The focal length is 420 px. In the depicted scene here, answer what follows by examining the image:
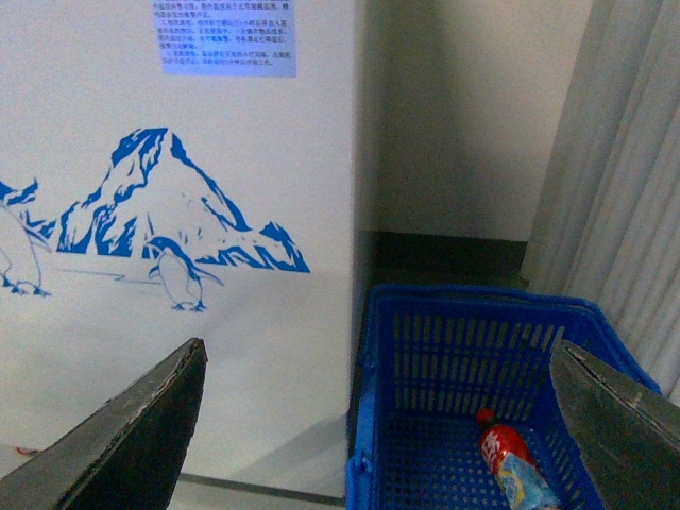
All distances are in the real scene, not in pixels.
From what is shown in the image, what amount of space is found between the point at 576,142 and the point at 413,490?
661 millimetres

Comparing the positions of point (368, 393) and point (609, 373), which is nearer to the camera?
point (609, 373)

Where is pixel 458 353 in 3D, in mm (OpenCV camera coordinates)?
(183, 145, 656)

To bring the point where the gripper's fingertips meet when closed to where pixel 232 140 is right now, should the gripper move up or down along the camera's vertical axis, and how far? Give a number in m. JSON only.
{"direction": "up", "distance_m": 0.107}

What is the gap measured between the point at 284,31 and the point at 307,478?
0.495 m

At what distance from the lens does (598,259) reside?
25.43 inches

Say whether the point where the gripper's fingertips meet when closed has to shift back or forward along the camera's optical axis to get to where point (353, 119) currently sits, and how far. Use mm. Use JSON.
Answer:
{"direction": "forward", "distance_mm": 185}

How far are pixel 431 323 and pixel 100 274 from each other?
0.443m

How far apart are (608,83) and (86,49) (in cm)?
67.7

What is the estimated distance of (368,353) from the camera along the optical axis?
1.750 feet

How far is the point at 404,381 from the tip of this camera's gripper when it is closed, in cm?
63.2

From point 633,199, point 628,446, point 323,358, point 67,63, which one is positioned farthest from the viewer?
point 633,199

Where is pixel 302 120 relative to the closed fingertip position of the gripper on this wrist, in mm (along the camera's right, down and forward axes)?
(-34, -118, 188)

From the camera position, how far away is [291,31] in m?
0.265

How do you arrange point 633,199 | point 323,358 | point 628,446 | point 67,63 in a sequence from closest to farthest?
point 628,446
point 67,63
point 323,358
point 633,199

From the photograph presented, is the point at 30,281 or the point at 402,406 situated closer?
the point at 30,281

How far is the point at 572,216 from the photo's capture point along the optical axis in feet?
2.504

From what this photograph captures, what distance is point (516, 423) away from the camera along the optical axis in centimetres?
70.2

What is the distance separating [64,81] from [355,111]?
0.205m

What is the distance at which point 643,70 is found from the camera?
0.529 metres

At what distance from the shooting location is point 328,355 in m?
0.393

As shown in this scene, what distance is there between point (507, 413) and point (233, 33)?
2.252 feet

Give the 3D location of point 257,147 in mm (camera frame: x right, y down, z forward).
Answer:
(-59, -80, 300)

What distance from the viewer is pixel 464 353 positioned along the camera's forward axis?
2.147ft

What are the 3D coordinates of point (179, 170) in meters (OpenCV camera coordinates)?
(-0.120, -0.067, 0.315)

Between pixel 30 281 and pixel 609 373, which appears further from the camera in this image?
pixel 30 281

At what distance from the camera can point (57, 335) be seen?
0.425m
